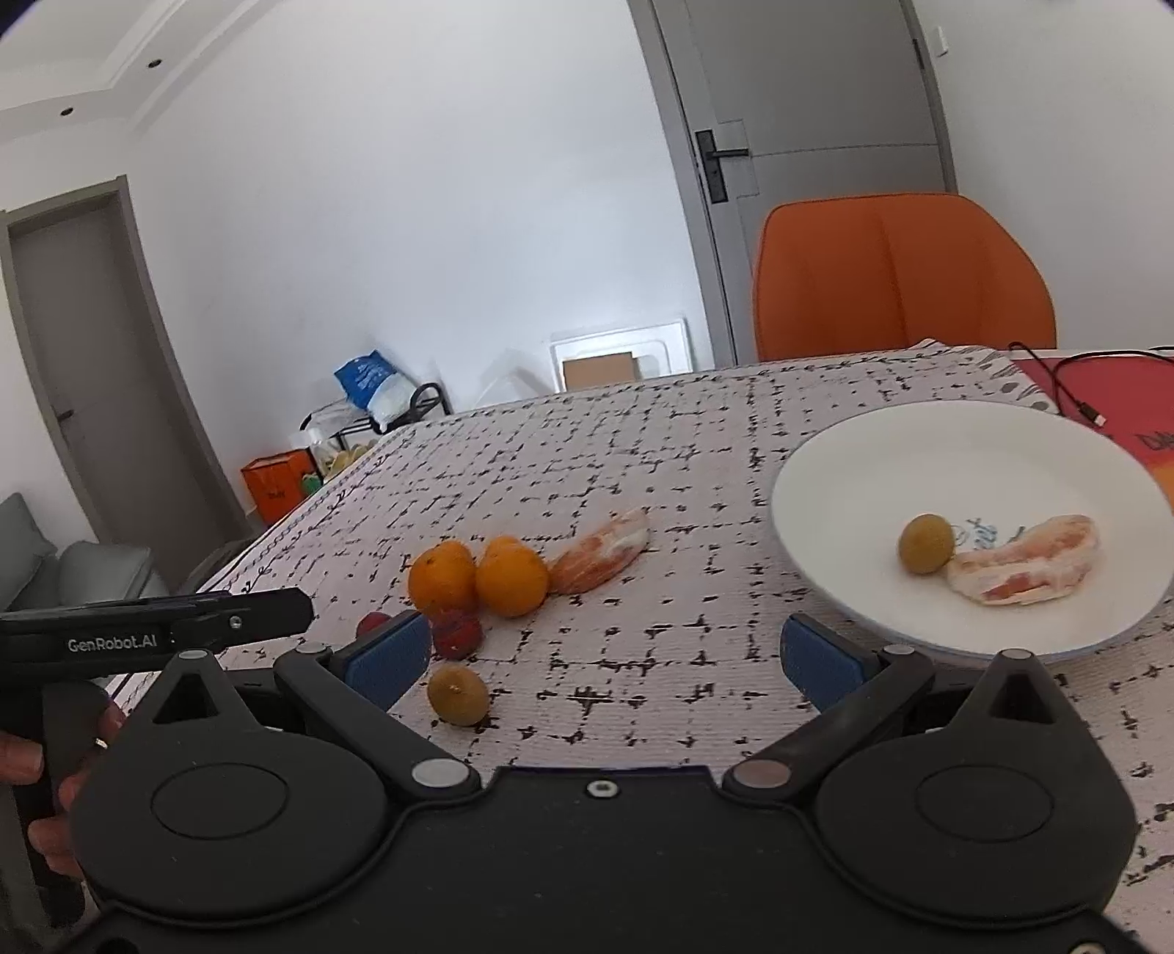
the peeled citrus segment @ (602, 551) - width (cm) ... 3
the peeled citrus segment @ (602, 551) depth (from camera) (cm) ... 28
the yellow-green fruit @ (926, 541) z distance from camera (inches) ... 8
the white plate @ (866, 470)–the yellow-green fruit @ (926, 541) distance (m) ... 0.07
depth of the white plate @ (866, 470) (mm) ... 273
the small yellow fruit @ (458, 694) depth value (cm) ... 21
